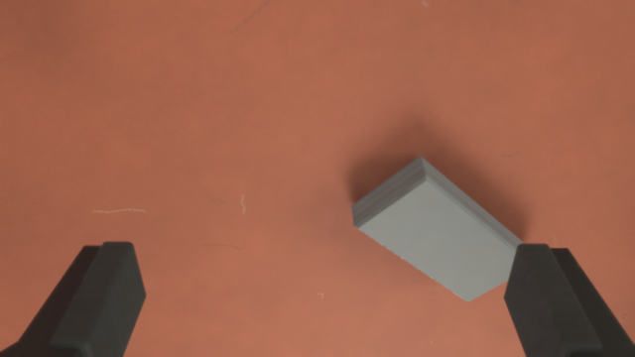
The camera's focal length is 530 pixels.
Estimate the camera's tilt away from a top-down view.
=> Approx. 42 deg
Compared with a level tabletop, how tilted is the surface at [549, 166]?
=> Approx. 0 deg
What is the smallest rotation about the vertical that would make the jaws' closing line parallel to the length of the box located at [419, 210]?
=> Approx. 45 deg
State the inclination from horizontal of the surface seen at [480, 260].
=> Approx. 0 deg
